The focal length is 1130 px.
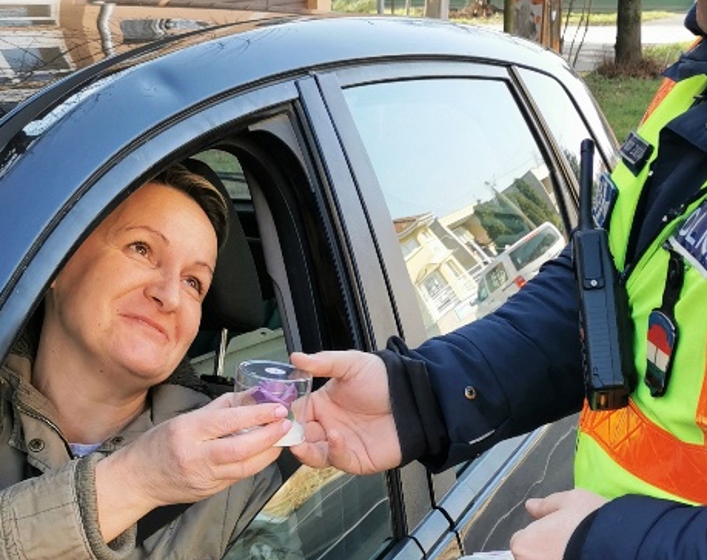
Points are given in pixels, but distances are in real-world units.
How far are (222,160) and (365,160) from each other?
45 centimetres

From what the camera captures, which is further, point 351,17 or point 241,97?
point 351,17

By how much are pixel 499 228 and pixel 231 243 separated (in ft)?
1.84

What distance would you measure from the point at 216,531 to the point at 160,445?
8.9 inches

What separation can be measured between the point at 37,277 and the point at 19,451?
1.88ft

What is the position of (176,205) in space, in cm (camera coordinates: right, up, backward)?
(-27, 11, -170)

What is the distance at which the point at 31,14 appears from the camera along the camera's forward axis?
194 cm

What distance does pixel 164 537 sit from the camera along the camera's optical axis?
1543 millimetres

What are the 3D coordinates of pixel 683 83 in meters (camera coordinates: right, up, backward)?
(0.40, 0.24, -1.35)

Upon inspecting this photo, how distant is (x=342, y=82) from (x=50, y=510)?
758mm

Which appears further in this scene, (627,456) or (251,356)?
(251,356)

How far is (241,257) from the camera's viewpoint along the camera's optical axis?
2.06 m

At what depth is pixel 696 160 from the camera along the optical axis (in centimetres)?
120

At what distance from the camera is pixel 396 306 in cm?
174

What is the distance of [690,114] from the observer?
1.21 m

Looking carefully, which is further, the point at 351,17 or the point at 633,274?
the point at 351,17

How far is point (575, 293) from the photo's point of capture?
4.77ft

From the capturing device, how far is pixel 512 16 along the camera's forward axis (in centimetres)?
1037

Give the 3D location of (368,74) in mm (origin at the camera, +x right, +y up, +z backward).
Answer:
(25, 334, -1809)

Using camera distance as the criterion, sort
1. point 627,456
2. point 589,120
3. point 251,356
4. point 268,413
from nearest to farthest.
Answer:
1. point 627,456
2. point 268,413
3. point 251,356
4. point 589,120

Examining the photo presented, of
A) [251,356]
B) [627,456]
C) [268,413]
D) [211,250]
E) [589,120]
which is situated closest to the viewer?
[627,456]

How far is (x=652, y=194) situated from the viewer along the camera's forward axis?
4.16ft

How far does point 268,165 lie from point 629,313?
623 mm
